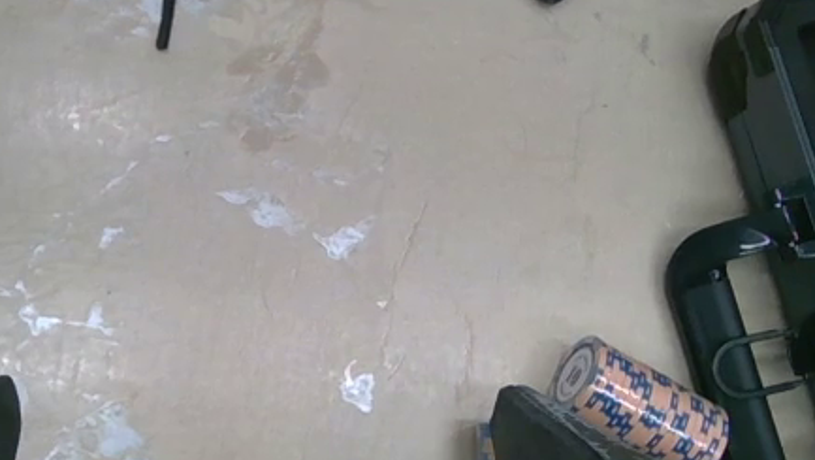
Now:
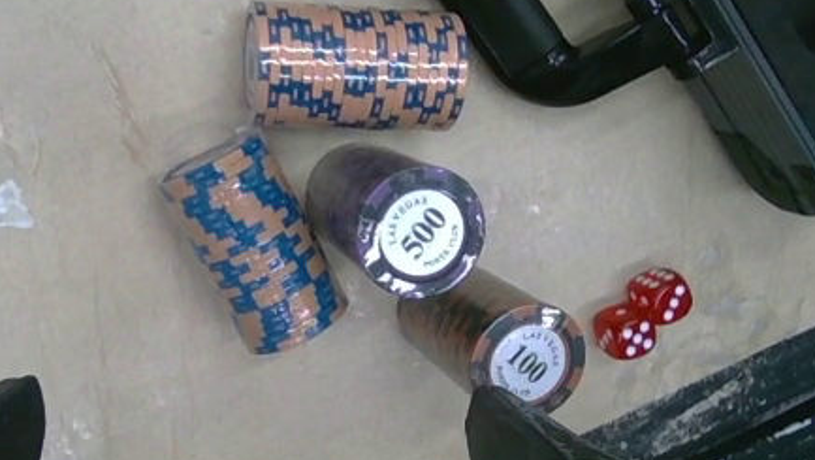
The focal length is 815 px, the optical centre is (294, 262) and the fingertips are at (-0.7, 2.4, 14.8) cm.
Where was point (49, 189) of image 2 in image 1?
[393, 393]
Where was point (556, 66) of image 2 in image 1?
out of view
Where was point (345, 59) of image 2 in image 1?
[648, 399]
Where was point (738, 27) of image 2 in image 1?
out of view
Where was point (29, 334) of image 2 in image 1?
out of view
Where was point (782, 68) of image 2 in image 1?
out of view
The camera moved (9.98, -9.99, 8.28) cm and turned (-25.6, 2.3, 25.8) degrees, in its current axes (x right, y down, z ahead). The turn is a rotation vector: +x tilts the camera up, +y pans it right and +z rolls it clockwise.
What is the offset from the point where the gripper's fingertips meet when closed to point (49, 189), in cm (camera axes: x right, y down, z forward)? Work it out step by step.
In image 1: (393, 393)
Lens distortion: small
With the camera's turn undone = (393, 393) rotated by (25.6, -2.3, -25.8) degrees = (329, -18)
Shift in x = 329 - 49 = 280 px
Pixels from centre = 329 - 294 = 35 px
Depth = (focal length * move right - pixels from centre * move ahead) / shift = (815 * 9.98 - 35 * 8.28) / 280 = (8133.7 - 289.8) / 280 = 7843.9 / 280 = 28.0 cm
Right of the camera = (x - centre x) * depth / focal length = (49 - 294) * 28.0 / 815 = -8.4 cm
Down from the camera = (y - centre y) * depth / focal length = (189 - 262) * 28.0 / 815 = -2.5 cm
Offset = (right, down, depth) - fingertips = (-8.4, -2.5, 28.0) - (-0.7, 2.4, 14.8) = (-7.7, -4.9, 13.2) cm
Would closing now pinch that exact spot? no
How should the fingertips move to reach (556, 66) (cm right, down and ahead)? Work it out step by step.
In image 1: out of view, so can't triangulate
Depth ~ 28.3 cm
Right of the camera = (x - centre x) * depth / focal length = (556 - 294) * 28.3 / 815 = 9.1 cm
Down from the camera = (y - centre y) * depth / focal length = (66 - 262) * 28.3 / 815 = -6.8 cm
Offset = (right, down, depth) - fingertips = (9.1, -6.8, 28.3) - (-0.7, 2.4, 14.8) = (9.8, -9.2, 13.5) cm
Would closing now pinch that exact spot? no
